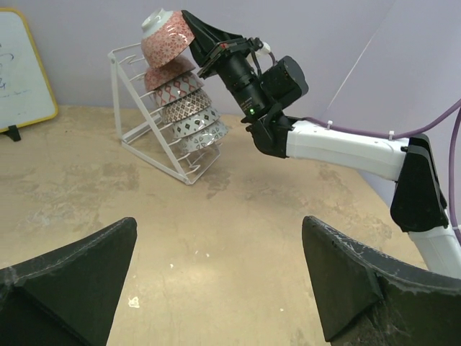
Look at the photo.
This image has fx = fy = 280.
How broad is the pink bowl at (173, 37)? [inches]
=> 1.9 inches
How much is the distance from the rack at (194, 166) to the whiteboard at (27, 102)? [inches]
=> 14.5 inches
Distance from camera: which is greater, the rack or the pink bowl at (173, 37)?
=> the rack
Quick one: depth of the whiteboard? [inches]
=> 22.6 inches
Measure the pink bowl at (173, 37) for me, longest side. [inches]
=> 3.5 inches
